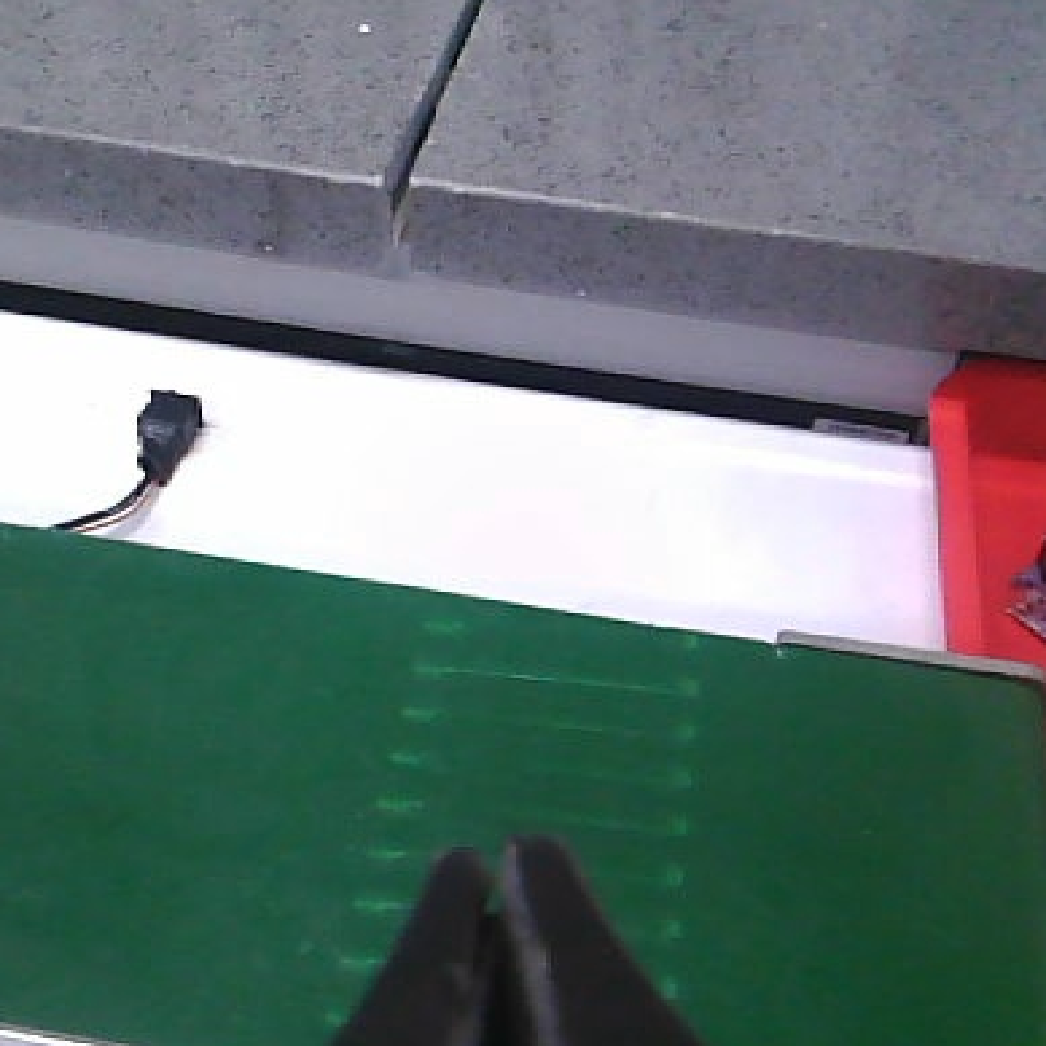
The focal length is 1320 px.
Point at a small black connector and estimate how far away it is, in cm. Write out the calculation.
Pixel: (168, 423)
Edges: (145, 471), (182, 397)
Size in the image = √((182 − 145)² + (471 − 397)²) = 83 px
Actual size ≈ 3.4 cm
Depth = focal length × actual size ÷ size in the image = 1320 × 3.4 ÷ 83 = 54.1 cm
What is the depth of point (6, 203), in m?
0.53
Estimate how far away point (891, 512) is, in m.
0.52
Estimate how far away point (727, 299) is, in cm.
49.7
